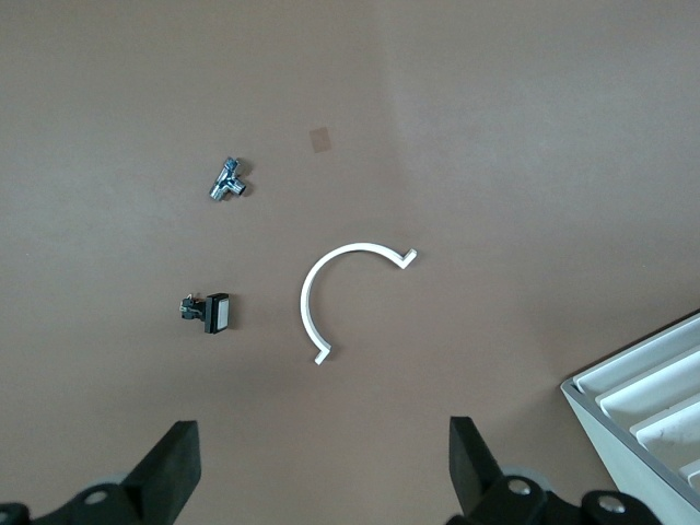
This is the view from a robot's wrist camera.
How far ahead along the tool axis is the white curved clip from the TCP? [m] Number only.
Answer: 0.395
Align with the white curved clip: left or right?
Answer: right
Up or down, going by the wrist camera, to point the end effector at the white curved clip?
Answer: up
